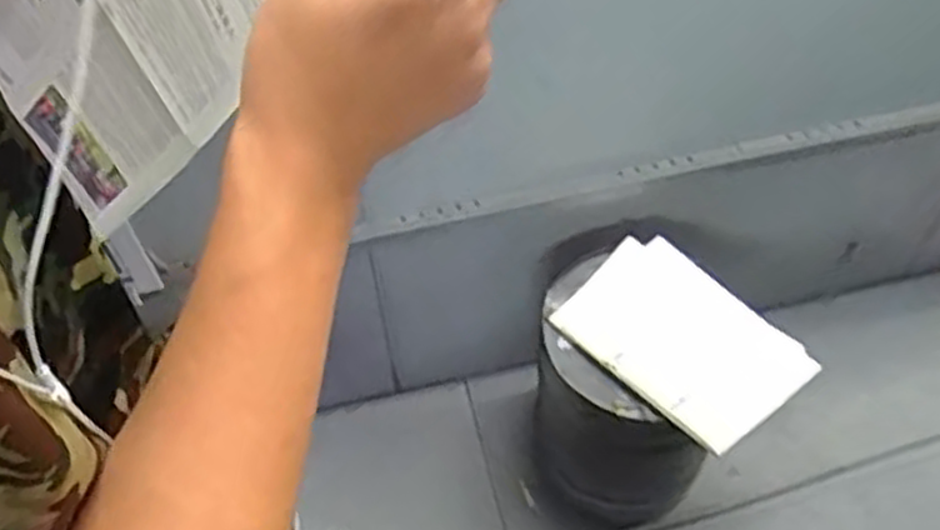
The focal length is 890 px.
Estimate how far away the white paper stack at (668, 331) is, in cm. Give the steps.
Edge pixels: (594, 271), (773, 414)
Real size ≈ 29.0 cm
Size in the image = √((773 − 594)² + (414 − 271)²) = 229 px
Distance from the camera = focal length × real size ÷ size in the image = 890 × 29.0 ÷ 229 = 112.7 cm
